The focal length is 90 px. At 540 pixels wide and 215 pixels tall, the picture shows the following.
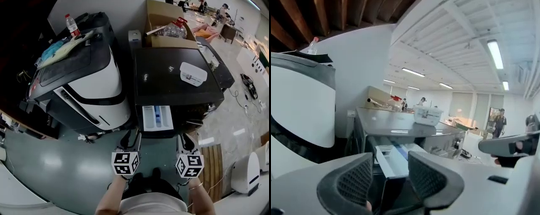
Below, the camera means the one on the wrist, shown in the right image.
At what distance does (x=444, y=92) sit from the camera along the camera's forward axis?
5596mm

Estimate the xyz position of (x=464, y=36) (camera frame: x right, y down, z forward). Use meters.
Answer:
(1.320, -1.501, 1.656)

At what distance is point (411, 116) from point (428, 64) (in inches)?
124.76

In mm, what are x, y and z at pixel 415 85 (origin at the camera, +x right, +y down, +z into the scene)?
(600, -1212, 5341)

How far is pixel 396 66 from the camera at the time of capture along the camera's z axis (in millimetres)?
3844

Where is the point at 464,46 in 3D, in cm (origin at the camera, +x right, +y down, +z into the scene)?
(149.9, -148.9, 198.2)

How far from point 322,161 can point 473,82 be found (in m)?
5.882

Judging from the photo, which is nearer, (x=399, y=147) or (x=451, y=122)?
(x=399, y=147)

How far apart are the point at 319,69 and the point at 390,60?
3606 mm

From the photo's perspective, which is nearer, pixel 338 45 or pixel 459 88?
pixel 338 45

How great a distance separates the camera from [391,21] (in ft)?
4.590

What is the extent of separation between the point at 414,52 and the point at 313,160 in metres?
3.046

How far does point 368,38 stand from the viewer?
52.02 inches

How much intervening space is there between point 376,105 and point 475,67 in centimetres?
359.1

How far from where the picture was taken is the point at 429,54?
2.747 m

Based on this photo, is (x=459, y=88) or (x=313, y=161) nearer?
(x=313, y=161)

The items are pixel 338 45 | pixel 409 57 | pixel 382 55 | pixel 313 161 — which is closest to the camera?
pixel 313 161

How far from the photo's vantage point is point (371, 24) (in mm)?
1236

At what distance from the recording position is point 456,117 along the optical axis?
17.541ft

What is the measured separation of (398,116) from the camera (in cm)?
63.1

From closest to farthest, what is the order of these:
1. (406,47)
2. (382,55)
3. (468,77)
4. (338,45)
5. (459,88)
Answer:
(338,45) → (382,55) → (406,47) → (468,77) → (459,88)

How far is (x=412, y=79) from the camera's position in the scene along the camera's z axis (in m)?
4.980

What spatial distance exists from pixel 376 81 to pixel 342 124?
96.0cm
